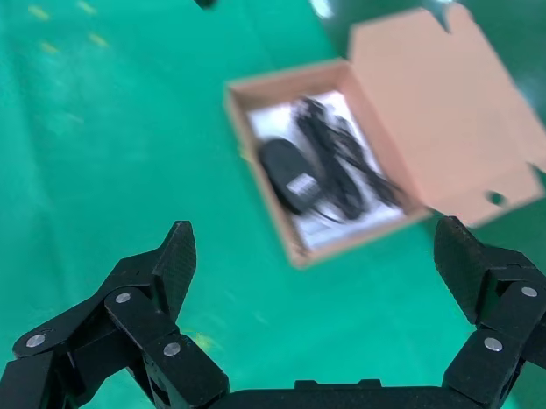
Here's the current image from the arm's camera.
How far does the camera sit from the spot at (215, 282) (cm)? Its depth is about 44.2 cm.
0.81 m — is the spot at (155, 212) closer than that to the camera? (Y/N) Y
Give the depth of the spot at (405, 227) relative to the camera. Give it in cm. About 51.6 cm from the camera.
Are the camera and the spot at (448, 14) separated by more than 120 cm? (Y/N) N
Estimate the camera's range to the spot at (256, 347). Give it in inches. It's roughly 16.7 in from the lens.
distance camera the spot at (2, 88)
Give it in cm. It's about 48.3 cm away.
